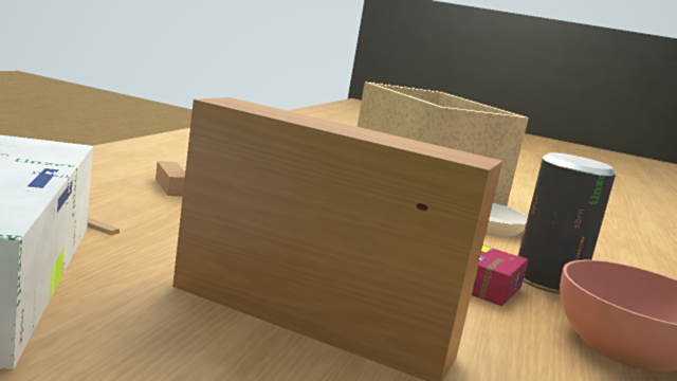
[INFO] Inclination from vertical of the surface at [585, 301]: 3°
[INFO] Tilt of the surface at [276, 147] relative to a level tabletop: 90°
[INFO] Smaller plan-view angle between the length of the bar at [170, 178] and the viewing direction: 29°
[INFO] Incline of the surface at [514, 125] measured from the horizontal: 90°
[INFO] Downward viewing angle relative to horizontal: 14°
